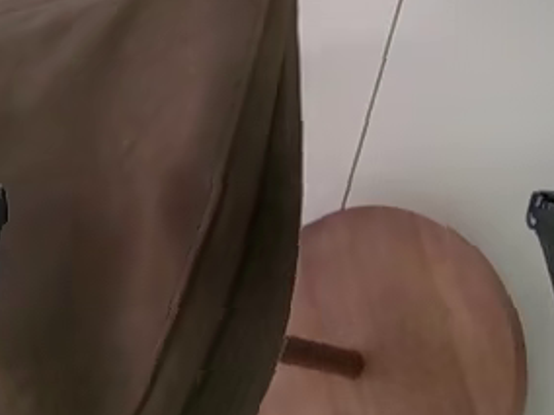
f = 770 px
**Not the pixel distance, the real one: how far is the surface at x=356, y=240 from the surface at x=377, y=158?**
It's about 4.3 cm.

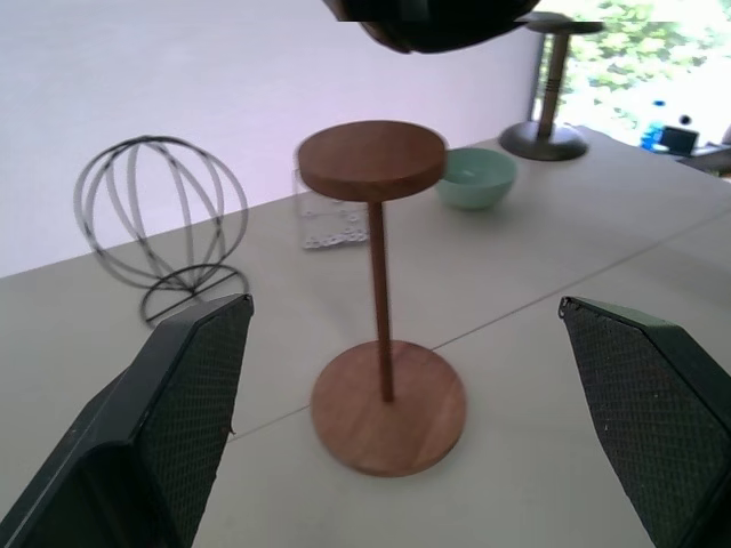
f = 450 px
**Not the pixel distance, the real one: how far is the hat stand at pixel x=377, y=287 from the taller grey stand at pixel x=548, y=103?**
It's about 62.2 cm.

